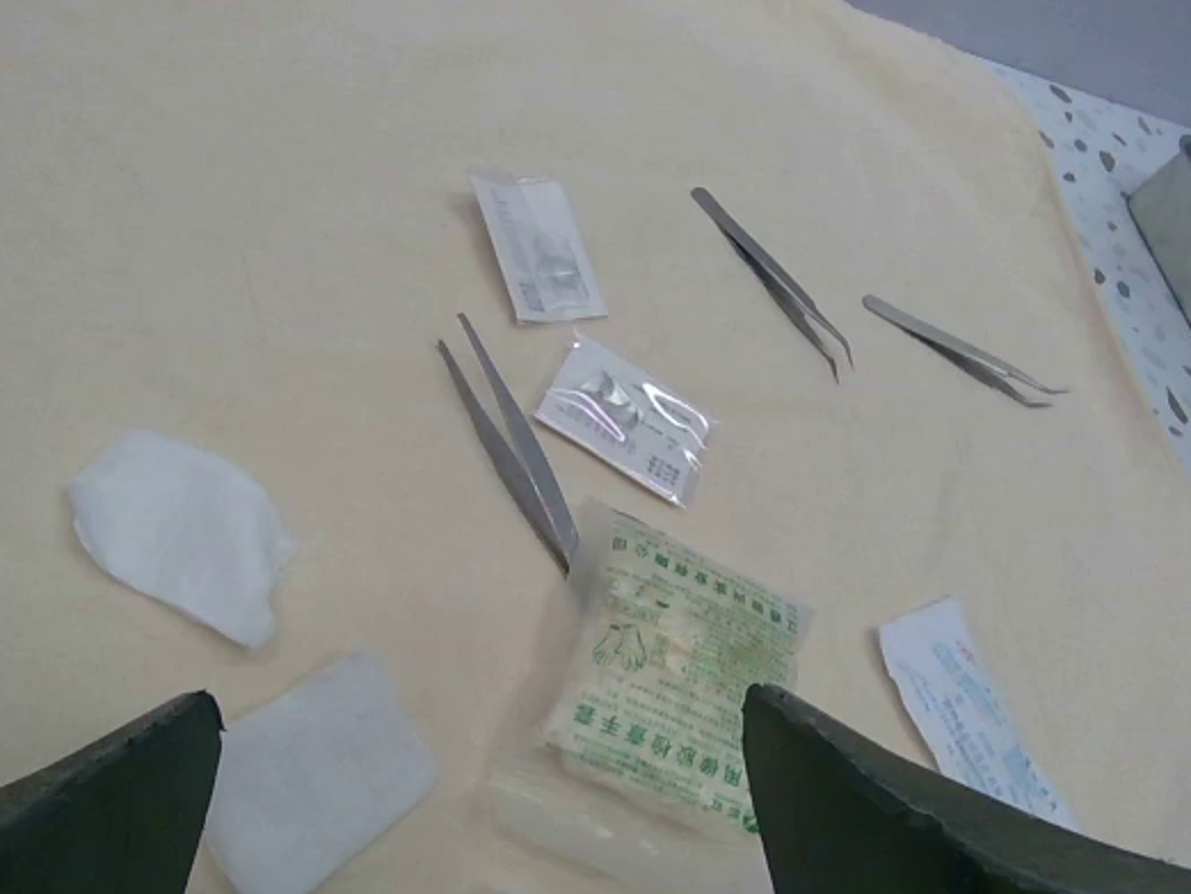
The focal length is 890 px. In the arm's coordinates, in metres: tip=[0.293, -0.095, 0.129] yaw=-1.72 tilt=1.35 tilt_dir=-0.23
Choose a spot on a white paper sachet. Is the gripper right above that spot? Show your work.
White paper sachet: at (321, 771)
Going straight down, the gripper lands at: (354, 829)
Offset right in the image: about -0.010 m
Offset up in the image: about 0.015 m
Image right, in the arm's axes = (cos(yaw), sin(yaw)) = (cos(-1.72), sin(-1.72)) = (-0.149, -0.989)
Image up, in the arm's axes = (-sin(yaw), cos(yaw)) = (0.989, -0.149)
Move = offset right * image right + offset up * image up = -0.010 * (-0.149, -0.989) + 0.015 * (0.989, -0.149) = (0.016, 0.008) m
New position = tip + move = (0.293, -0.095) + (0.016, 0.008) = (0.309, -0.087) m
Length of the move = sqrt(0.016^2 + 0.008^2) = 0.018 m
Lined up (within 0.02 m)? 0.018 < 0.02, so yes
